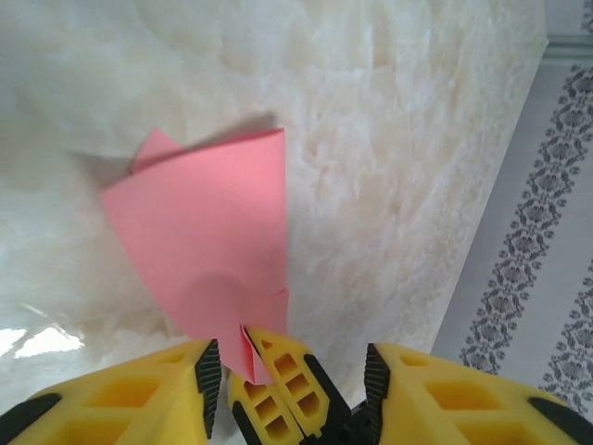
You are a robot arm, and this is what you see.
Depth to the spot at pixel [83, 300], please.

14 centimeters

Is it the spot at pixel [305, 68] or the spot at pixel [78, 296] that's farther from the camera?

the spot at pixel [305, 68]

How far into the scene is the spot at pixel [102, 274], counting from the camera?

14 centimeters

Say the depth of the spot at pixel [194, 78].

14 centimeters

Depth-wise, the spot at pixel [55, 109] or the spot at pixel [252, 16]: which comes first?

the spot at pixel [55, 109]

